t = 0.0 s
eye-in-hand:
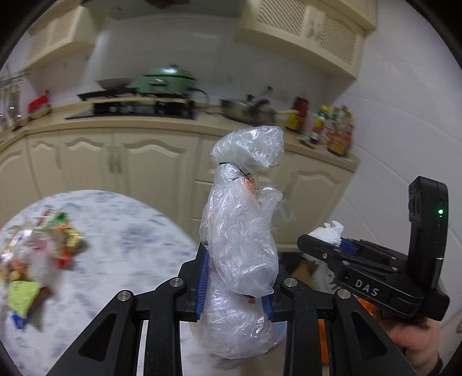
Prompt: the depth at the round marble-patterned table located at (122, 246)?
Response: 0.275 metres

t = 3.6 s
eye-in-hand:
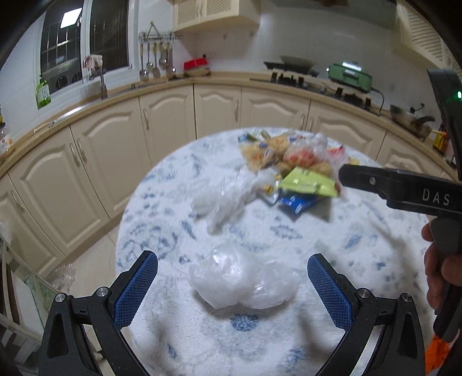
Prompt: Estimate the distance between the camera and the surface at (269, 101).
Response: 0.948 metres

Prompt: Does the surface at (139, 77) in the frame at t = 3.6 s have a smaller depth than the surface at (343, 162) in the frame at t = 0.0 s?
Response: no

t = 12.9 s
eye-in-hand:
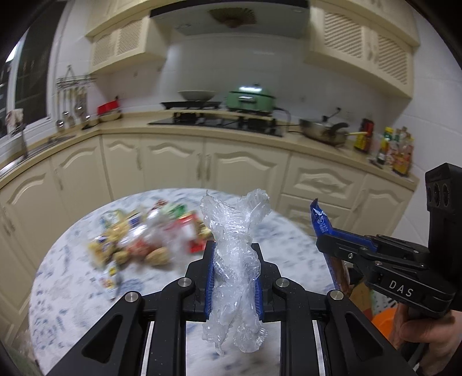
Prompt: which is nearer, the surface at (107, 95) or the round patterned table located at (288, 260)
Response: the round patterned table located at (288, 260)

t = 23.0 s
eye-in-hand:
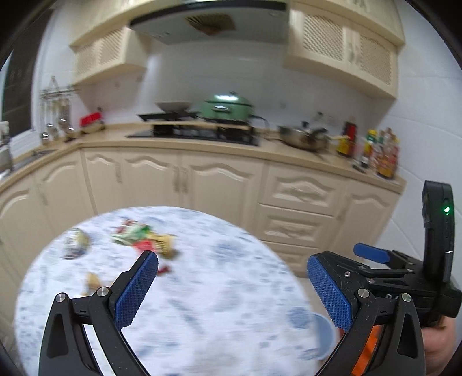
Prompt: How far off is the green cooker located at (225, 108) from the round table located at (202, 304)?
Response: 0.884 metres

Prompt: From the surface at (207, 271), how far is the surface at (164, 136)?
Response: 0.859 metres

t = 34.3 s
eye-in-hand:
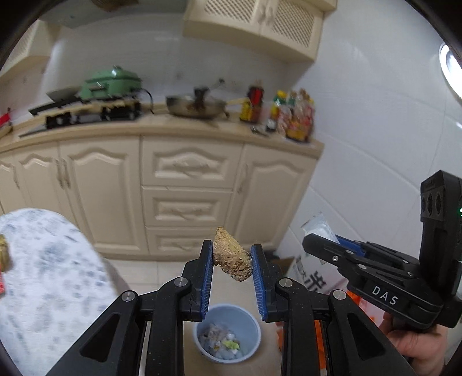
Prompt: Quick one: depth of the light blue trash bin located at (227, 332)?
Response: 0.708 metres

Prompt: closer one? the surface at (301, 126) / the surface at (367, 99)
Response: the surface at (367, 99)

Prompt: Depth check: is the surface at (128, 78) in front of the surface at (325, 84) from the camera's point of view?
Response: yes

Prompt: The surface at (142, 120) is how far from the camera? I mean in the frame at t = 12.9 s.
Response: 1.154 metres

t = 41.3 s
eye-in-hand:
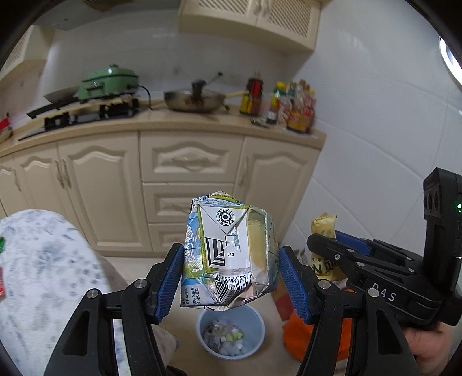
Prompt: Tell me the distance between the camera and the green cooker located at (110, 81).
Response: 0.541 metres

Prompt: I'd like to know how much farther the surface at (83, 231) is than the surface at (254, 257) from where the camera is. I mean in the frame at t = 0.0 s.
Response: 0.184 metres

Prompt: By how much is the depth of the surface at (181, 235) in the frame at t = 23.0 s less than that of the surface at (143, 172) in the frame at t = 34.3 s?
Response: 0.350 metres

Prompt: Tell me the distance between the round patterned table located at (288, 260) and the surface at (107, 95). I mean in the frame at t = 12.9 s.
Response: 2.017 metres

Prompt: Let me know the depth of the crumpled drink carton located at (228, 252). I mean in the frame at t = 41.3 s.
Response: 0.107 metres

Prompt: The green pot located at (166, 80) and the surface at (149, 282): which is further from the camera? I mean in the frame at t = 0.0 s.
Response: the green pot located at (166, 80)

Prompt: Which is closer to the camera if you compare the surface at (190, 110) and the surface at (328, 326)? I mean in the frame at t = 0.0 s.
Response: the surface at (328, 326)

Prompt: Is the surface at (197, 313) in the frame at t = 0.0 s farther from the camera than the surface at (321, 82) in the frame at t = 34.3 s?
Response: no

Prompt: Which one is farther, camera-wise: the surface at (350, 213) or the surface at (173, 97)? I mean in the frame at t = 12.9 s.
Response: the surface at (173, 97)

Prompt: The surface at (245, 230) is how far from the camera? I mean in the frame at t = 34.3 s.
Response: 1.125 metres

